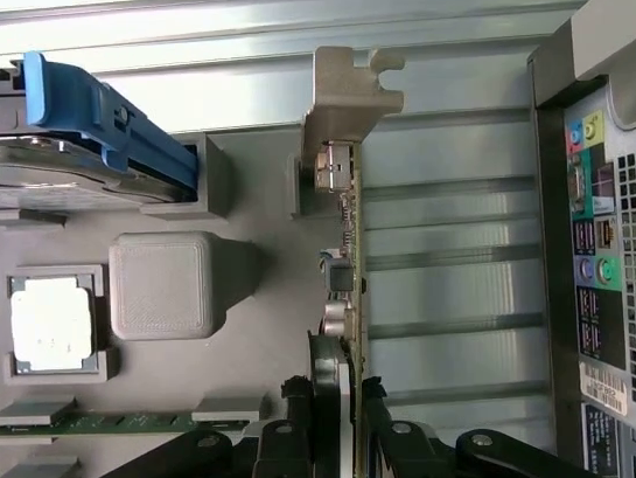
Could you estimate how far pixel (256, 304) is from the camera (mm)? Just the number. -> 261
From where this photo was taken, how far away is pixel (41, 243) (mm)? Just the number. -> 260
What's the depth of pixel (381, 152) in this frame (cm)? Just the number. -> 26.7
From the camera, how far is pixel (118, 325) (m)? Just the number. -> 0.121
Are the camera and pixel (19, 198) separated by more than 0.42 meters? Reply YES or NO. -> NO
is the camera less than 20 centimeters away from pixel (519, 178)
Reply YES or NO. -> NO
